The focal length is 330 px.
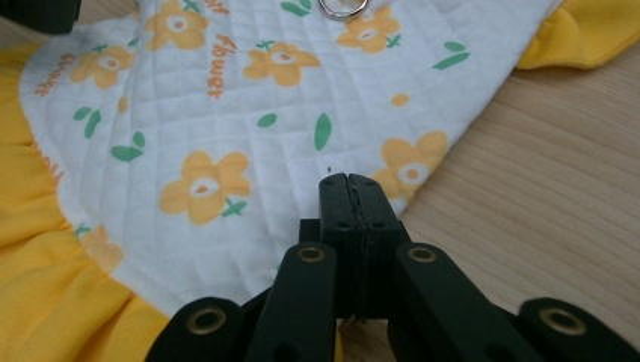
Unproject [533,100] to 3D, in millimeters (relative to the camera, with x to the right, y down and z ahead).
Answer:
(85, -32, 130)

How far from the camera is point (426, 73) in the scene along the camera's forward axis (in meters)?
0.129

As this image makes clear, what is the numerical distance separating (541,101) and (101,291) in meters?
0.167

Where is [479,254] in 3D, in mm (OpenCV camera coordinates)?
(50, 23, 103)

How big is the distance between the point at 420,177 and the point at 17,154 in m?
0.154

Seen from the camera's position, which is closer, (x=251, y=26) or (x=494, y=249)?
(x=494, y=249)

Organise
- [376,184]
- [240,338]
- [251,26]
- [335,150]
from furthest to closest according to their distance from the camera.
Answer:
[251,26]
[335,150]
[376,184]
[240,338]

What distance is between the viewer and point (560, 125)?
123 mm

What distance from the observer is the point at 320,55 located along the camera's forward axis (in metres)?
0.139

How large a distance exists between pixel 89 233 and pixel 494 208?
0.445 ft

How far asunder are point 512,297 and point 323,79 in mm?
99

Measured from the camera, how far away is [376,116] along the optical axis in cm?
12.2

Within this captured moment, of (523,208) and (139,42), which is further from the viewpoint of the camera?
(139,42)

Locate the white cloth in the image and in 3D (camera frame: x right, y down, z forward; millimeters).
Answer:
(227, 113), at (-34, -25, 121)

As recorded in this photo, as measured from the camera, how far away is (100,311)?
91mm

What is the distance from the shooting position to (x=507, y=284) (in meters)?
0.098

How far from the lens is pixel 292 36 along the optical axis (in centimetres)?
14.4

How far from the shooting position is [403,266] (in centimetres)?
6.5
